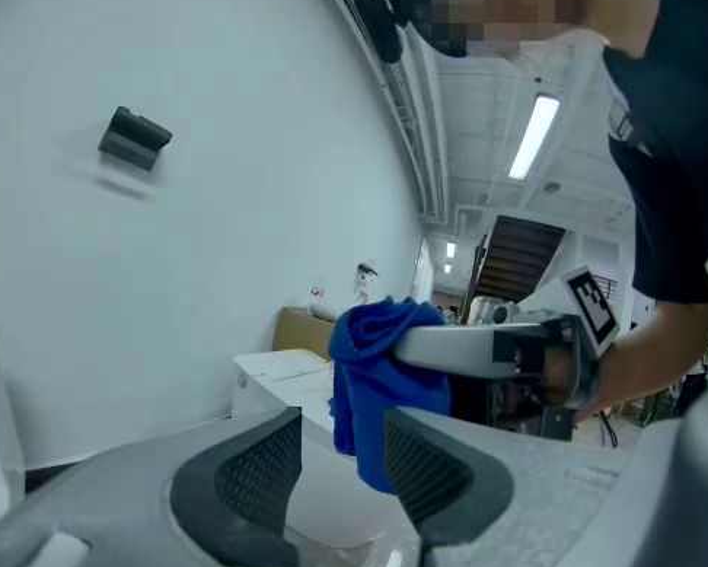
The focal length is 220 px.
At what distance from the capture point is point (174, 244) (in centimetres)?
58.1

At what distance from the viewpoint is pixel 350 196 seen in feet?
5.095

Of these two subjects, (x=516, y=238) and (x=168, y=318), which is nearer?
(x=168, y=318)

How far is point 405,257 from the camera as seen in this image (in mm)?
3358

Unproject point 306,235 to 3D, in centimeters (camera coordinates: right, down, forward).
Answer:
(-26.2, -27.0, 120.0)

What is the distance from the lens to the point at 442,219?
3.715 meters

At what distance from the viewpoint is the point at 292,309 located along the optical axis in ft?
3.547

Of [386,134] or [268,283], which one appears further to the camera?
[386,134]

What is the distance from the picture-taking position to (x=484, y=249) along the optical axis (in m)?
4.198

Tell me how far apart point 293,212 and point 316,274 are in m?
0.427

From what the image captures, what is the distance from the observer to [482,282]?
4386mm

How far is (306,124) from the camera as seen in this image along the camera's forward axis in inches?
40.03

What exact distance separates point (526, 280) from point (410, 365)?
511.8cm

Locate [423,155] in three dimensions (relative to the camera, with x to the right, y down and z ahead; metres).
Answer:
(0.833, -1.550, 2.420)

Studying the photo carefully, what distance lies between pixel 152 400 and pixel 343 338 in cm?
88.7

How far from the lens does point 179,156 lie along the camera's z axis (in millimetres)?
534

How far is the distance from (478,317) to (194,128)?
4.446m

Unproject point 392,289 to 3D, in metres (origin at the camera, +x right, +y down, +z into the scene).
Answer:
(0.528, 0.077, 2.989)

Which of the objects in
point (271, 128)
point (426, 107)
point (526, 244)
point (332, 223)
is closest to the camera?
point (271, 128)

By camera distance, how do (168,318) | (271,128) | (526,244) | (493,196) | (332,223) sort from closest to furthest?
1. (168,318)
2. (271,128)
3. (332,223)
4. (493,196)
5. (526,244)

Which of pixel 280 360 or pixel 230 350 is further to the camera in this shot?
pixel 230 350

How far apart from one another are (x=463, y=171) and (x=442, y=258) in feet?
7.707

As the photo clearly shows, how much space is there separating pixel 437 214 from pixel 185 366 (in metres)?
3.906
